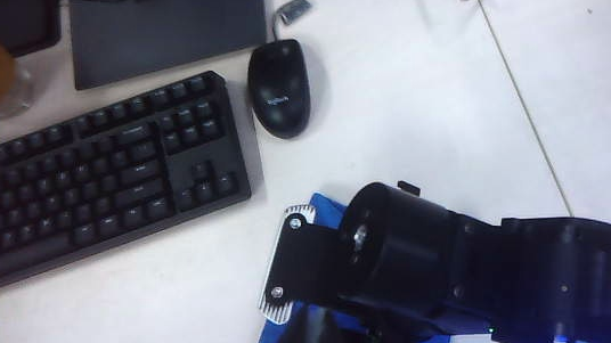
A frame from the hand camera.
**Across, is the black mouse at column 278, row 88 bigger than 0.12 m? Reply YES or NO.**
NO.

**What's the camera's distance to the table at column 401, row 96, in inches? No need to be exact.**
About 21 in from the camera.

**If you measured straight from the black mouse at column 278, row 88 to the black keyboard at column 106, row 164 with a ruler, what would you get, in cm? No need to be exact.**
approx 18 cm

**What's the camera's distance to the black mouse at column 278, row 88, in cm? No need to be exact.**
Maybe 51 cm.

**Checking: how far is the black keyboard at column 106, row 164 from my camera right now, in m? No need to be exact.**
The black keyboard at column 106, row 164 sits about 0.51 m away.

